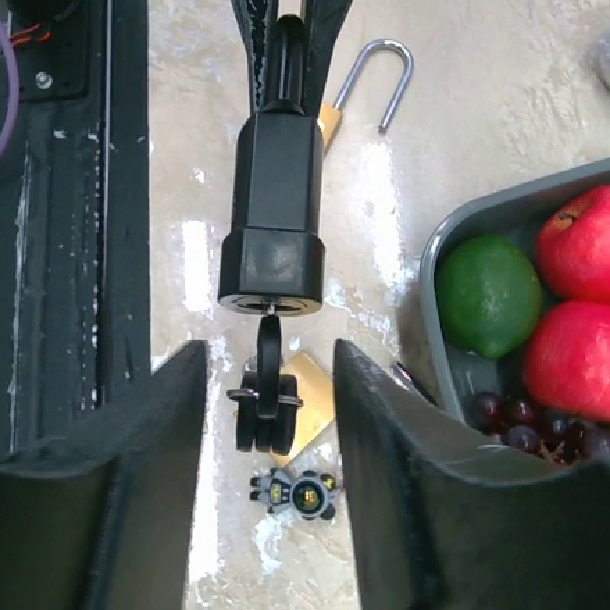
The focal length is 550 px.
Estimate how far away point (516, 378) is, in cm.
36.7
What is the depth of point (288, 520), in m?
0.37
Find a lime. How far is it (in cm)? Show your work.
Location: (488, 281)
Edge pixels: (474, 237), (503, 355)
Span in the image = √((503 - 474)² + (355 - 237)²) = 122 px
Physical span ≈ 7.8 cm
Depth = focal length · physical span / span in the image = 550 · 7.8 / 122 = 35.2 cm
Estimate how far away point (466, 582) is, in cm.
5.4
